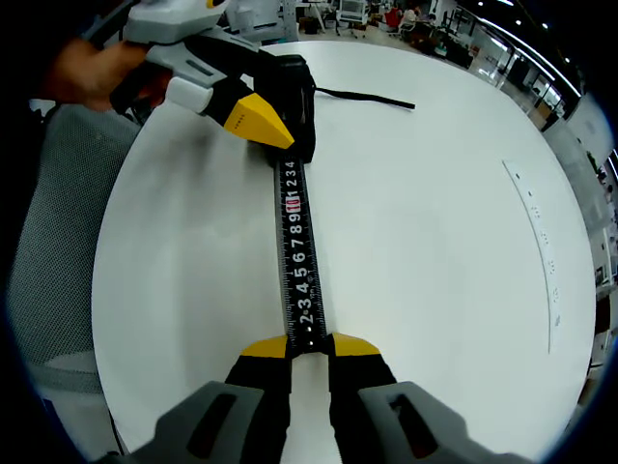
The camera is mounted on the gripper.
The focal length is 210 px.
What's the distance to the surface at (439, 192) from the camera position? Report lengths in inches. 6.5 inches
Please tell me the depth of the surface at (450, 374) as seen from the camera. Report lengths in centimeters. 10.8 centimeters
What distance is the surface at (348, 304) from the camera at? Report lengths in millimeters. 133 millimeters
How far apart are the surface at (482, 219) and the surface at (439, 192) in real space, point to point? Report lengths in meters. 0.059 meters
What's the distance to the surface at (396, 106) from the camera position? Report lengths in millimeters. 213 millimeters
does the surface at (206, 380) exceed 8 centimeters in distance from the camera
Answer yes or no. yes
